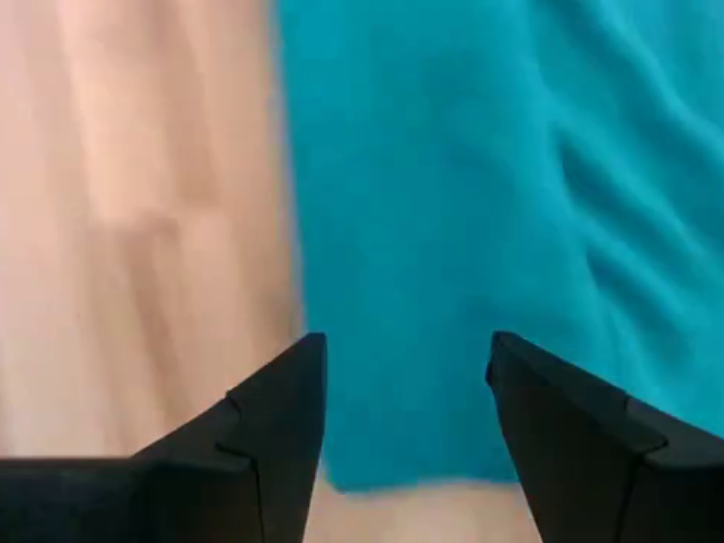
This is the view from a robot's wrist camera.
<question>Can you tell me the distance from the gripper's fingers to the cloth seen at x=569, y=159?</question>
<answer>108 mm</answer>
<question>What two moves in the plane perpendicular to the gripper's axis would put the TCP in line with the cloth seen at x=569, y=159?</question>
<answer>right 61 mm, up 33 mm</answer>
